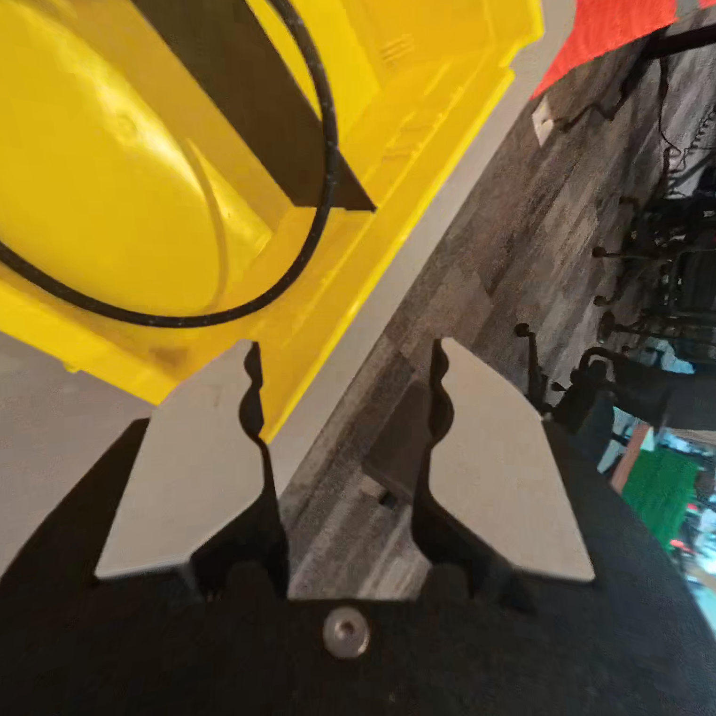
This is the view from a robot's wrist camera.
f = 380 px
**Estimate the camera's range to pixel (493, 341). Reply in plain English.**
Around 184.4 cm.

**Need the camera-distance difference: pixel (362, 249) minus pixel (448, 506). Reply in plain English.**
by 13.6 cm

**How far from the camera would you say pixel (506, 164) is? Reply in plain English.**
154.4 cm.

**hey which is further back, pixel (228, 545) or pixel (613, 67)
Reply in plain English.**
Pixel (613, 67) is more distant.

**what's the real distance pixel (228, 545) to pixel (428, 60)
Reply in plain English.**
Best guess: 31.4 cm.

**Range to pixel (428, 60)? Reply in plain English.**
The depth is 26.3 cm.

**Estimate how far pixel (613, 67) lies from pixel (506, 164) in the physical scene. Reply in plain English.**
It's about 99.2 cm.

